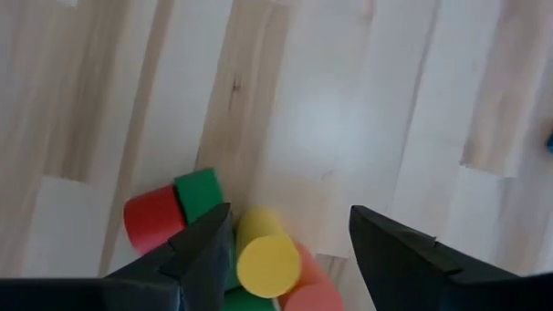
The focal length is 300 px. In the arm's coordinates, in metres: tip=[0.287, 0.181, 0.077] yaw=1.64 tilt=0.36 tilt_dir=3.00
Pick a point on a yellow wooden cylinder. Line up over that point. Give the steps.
Yellow wooden cylinder: at (270, 260)
Going straight down, the gripper lands at: (271, 192)
Offset right in the image ≈ -0.006 m
Offset up in the image ≈ -0.026 m
Image right, in the arm's axes = (cos(yaw), sin(yaw)) = (cos(1.64), sin(1.64)) = (-0.069, 0.998)
Image up, in the arm's axes = (-sin(yaw), cos(yaw)) = (-0.998, -0.069)
Move = offset right * image right + offset up * image up = -0.006 * (-0.069, 0.998) + (-0.026) * (-0.998, -0.069) = (0.026, -0.004) m
Target = tip + move = (0.287, 0.181) + (0.026, -0.004) = (0.313, 0.177) m
Length of the move = sqrt(0.026^2 + (-0.004)^2) = 0.026 m
Lined up to begin with (within 0.02 m)? 0.026 >= 0.02, so no
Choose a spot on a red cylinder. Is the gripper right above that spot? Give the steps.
Red cylinder: at (152, 212)
Going straight down, the gripper lands at: (271, 192)
Offset right in the image ≈ -0.070 m
Offset up in the image ≈ -0.009 m
Image right, in the arm's axes = (cos(yaw), sin(yaw)) = (cos(1.64), sin(1.64)) = (-0.069, 0.998)
Image up, in the arm's axes = (-sin(yaw), cos(yaw)) = (-0.998, -0.069)
Move = offset right * image right + offset up * image up = -0.070 * (-0.069, 0.998) + (-0.009) * (-0.998, -0.069) = (0.014, -0.069) m
Target = tip + move = (0.287, 0.181) + (0.014, -0.069) = (0.301, 0.112) m
Length of the move = sqrt(0.014^2 + (-0.069)^2) = 0.070 m
Lined up (within 0.02 m)? 0.070 >= 0.02, so no
